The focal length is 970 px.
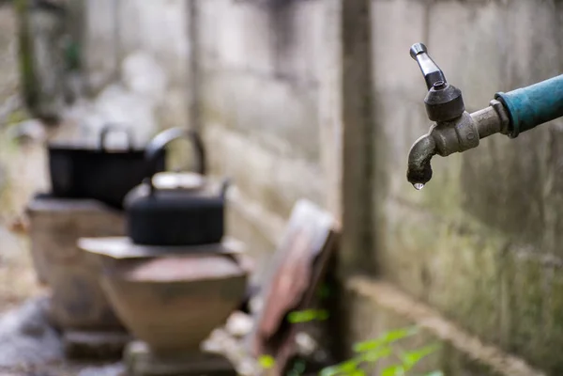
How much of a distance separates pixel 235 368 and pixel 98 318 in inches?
45.1

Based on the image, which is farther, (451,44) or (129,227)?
(129,227)

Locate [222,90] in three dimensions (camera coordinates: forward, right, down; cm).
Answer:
(773, -47, -78)

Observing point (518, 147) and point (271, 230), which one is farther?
point (271, 230)

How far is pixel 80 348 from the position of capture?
5.41 metres

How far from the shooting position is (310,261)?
4.59 m

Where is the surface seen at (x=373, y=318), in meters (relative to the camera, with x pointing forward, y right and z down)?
(4.27, 0.41, 0.57)

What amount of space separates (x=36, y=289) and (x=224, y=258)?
9.71ft

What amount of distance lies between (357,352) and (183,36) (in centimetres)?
476

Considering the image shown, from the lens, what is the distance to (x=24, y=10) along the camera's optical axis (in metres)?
11.8

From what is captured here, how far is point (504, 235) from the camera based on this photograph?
3307 mm

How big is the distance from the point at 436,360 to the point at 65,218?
2644 mm

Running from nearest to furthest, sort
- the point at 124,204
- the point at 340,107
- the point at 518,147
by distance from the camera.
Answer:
the point at 518,147 → the point at 340,107 → the point at 124,204

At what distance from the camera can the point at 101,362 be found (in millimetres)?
5379

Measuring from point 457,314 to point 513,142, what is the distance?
0.79 m

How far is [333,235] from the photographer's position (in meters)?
4.62

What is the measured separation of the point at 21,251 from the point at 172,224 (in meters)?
4.18

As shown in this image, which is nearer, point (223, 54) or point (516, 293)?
point (516, 293)

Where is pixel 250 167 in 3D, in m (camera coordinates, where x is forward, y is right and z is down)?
(6.98, -0.23, -0.15)

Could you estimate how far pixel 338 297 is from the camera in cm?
471

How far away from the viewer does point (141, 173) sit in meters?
5.59

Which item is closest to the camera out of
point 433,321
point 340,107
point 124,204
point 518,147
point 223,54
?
point 518,147

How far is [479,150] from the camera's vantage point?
11.4 ft
